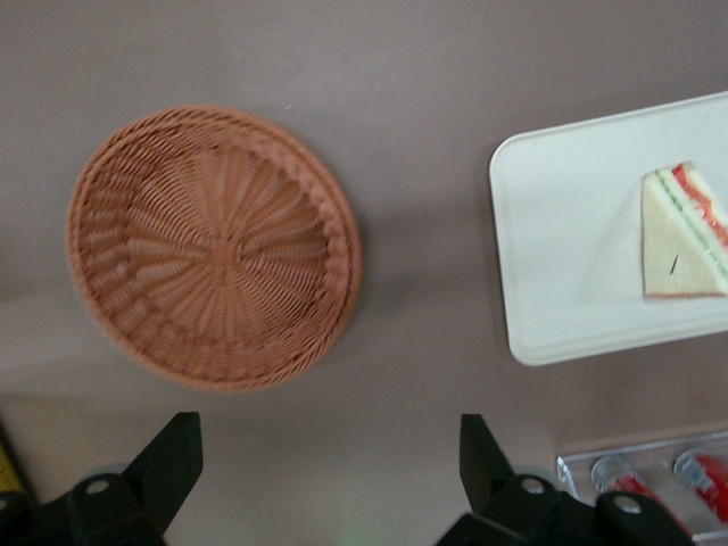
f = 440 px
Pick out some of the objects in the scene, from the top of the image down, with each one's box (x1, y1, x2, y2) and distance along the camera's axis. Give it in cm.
1. white tray: [490, 92, 728, 365], 47.5 cm
2. brown wicker basket: [68, 106, 362, 391], 48.0 cm
3. sandwich: [642, 162, 728, 298], 43.9 cm
4. clear plastic container: [557, 432, 728, 546], 57.9 cm
5. red bottle: [592, 456, 663, 504], 56.4 cm

